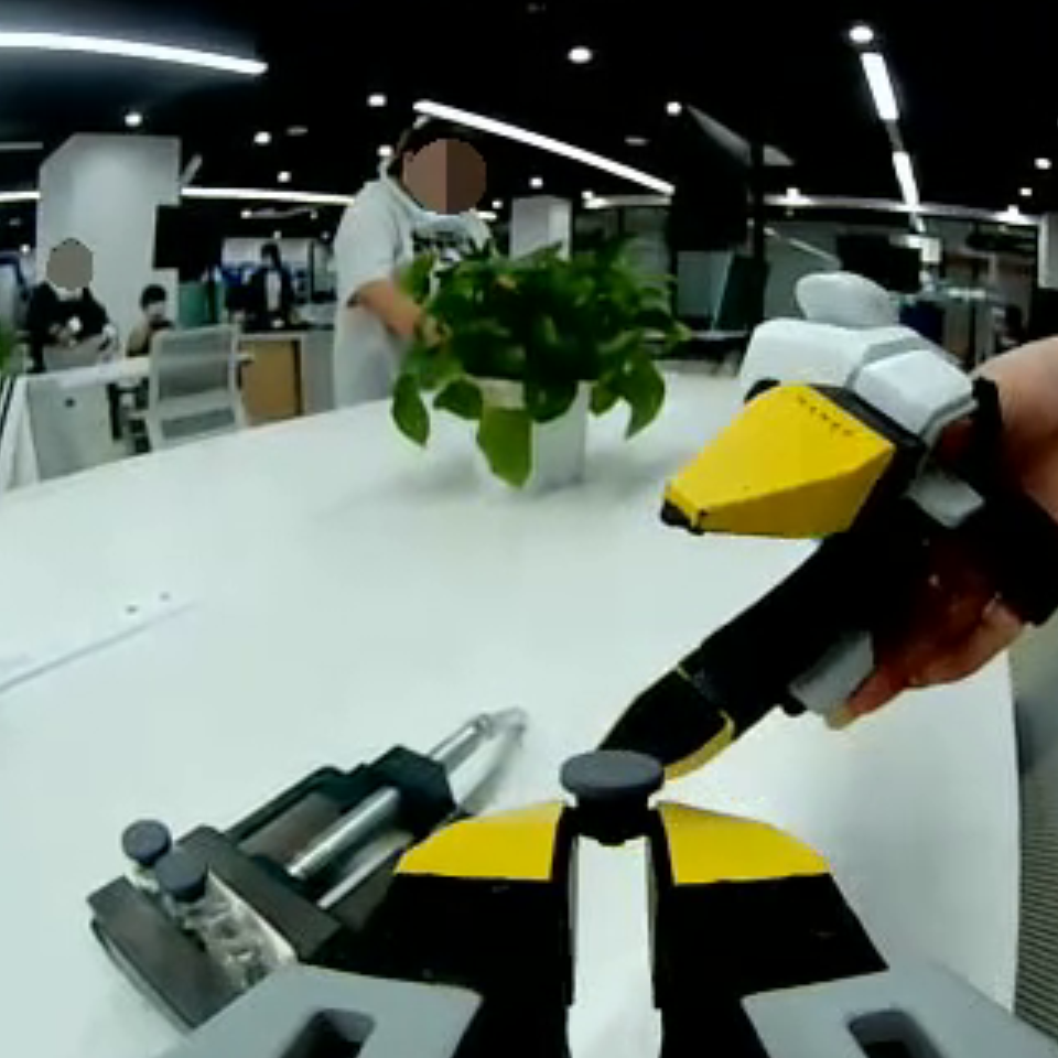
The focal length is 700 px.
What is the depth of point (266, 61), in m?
3.70
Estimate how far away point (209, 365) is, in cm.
284.6
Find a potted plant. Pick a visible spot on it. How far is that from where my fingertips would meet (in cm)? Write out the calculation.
Where the fingertips would meet: pixel (616, 837), depth: about 11.6 cm
Potted plant: pixel (540, 342), depth: about 72.5 cm
Ahead = object depth - fingertip depth = 72.5 - 11.6 = 60.9 cm
Right of the fingertips: about -6.3 cm
Down from the fingertips: about -23.6 cm
Straight-line distance = sqrt(ahead^2 + right^2 + down^2) = sqrt(60.9^2 + (-6.3)^2 + (-23.6)^2) = 65.6 cm
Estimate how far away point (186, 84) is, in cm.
381.3
